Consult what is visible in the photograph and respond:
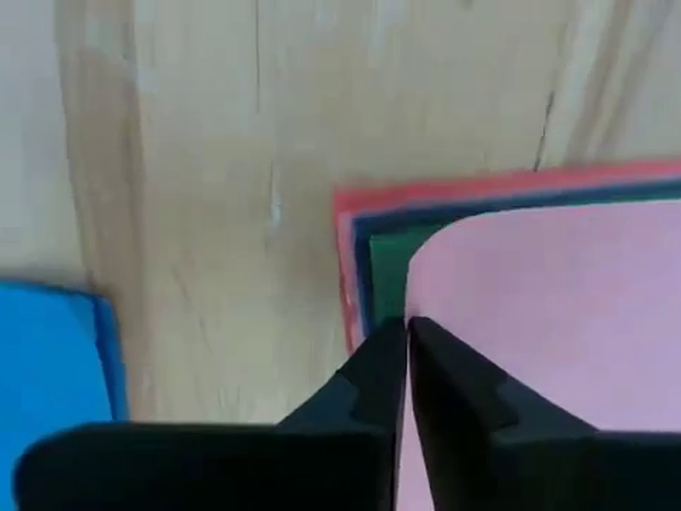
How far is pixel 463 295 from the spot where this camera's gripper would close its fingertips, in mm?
18

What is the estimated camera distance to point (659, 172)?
0.101 meters

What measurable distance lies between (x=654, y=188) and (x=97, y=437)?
0.117 m

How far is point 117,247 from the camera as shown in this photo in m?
0.108

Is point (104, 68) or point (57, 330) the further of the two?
point (57, 330)

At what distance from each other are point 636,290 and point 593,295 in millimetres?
11

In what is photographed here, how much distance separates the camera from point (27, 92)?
9.5 centimetres

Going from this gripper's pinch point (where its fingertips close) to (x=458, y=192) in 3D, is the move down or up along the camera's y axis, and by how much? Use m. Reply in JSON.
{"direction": "up", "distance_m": 0.034}

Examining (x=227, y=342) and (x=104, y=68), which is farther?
(x=227, y=342)

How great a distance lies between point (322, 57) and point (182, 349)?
7.8cm

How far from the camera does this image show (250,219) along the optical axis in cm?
10.6

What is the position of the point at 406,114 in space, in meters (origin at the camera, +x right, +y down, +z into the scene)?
(0.014, -0.030, 0.096)

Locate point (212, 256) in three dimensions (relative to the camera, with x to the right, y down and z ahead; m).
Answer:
(-0.030, 0.000, 0.109)

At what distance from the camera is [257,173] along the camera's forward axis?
0.101 meters

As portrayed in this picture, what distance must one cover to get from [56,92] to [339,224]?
0.064 m

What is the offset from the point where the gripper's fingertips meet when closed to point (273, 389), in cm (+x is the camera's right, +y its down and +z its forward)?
(-3.4, 1.6, 1.6)

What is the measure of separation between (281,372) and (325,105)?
68 millimetres

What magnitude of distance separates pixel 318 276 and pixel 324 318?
1.2 centimetres

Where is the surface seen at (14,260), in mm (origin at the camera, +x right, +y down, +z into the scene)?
(-75, 1, 110)

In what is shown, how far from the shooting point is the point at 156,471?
0.036 m

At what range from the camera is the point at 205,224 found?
0.348 ft

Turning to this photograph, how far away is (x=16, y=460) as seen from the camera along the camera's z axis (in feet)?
0.435

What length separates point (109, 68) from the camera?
94 mm

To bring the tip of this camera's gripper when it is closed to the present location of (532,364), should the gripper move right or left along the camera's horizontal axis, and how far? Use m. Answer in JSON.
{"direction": "right", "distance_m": 0.035}
